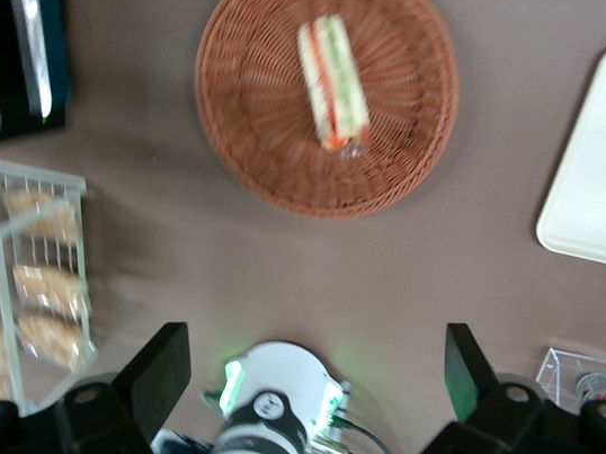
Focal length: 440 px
Gripper-to-basket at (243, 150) alignment offset, please.
4.7 inches to the left / 1.5 inches up
Which vertical way does the arm shift, in its camera's picture, to aim straight at the sandwich?
up
How far ahead of your fingertips is the sandwich, counting only the way the gripper faces?
11.6 inches
Determine if the end effector, advanced 30 inches along its pointing direction, would still be short of the basket. Return a boolean.
false
